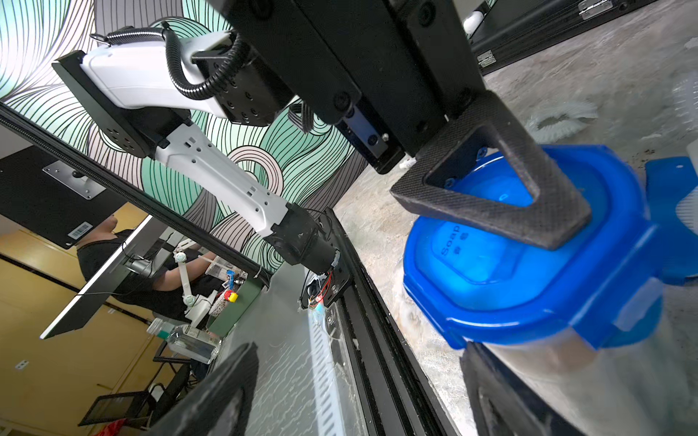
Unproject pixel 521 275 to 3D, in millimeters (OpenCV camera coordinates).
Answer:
(55, 18, 81)

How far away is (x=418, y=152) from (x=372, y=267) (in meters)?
0.301

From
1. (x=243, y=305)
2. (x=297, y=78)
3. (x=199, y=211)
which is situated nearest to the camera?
(x=297, y=78)

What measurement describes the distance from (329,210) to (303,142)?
20.8 cm

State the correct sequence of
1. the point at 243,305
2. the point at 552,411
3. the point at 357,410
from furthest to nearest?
the point at 243,305, the point at 357,410, the point at 552,411

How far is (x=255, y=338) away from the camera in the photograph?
0.593 metres

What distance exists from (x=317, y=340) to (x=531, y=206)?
1.270 feet

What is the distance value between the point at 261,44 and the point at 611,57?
16.94 inches

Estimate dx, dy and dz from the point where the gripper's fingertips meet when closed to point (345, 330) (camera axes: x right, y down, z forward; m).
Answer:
(-0.014, 0.106, 0.264)

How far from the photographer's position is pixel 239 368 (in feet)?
0.283

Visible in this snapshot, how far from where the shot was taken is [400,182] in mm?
126

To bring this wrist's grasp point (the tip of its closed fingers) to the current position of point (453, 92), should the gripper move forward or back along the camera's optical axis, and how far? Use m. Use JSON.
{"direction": "forward", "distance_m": 0.022}

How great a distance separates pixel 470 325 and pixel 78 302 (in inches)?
40.92

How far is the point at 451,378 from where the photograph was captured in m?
0.218

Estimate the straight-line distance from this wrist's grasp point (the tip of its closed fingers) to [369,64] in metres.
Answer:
0.110

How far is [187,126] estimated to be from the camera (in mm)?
359

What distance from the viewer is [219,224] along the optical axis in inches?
28.71

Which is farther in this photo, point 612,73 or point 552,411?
point 612,73

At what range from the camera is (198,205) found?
27.65 inches

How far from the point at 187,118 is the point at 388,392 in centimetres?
42.3

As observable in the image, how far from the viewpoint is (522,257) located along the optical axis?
0.083 m

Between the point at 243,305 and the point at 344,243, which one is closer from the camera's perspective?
the point at 344,243

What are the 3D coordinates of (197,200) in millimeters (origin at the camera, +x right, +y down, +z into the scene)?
(-451, -42, 698)

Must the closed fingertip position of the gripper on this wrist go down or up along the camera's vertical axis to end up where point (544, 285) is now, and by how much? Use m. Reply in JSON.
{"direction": "up", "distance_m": 0.031}

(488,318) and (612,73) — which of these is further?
(612,73)

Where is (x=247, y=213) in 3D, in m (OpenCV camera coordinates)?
(-0.184, -0.003, 0.415)

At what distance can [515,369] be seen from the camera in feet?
0.427
